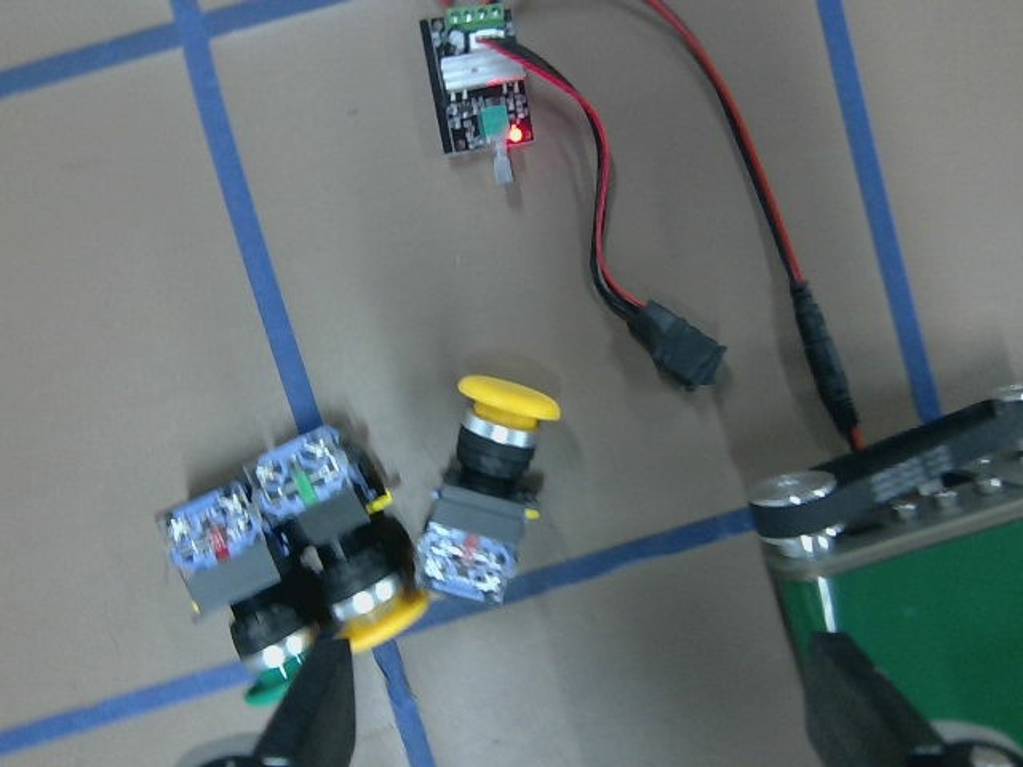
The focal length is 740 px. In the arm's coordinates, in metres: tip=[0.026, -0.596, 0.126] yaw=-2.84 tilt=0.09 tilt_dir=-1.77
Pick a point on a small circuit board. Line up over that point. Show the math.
Small circuit board: pixel (477, 83)
Spot straight below the gripper: (534, 518)
Offset right in the image ~ -0.019 m
Offset up in the image ~ 0.166 m
Image right, in the arm's axes = (cos(yaw), sin(yaw)) = (cos(-2.84), sin(-2.84)) = (-0.955, -0.297)
Image up, in the arm's axes = (-sin(yaw), cos(yaw)) = (0.297, -0.955)
Move = offset right * image right + offset up * image up = -0.019 * (-0.955, -0.297) + 0.166 * (0.297, -0.955) = (0.067, -0.153) m
New position = tip + move = (0.026, -0.596) + (0.067, -0.153) = (0.093, -0.749) m
Length of the move = sqrt(0.067**2 + (-0.153)**2) = 0.167 m
Lined up to begin with (within 0.02 m)? 0.167 >= 0.02, so no
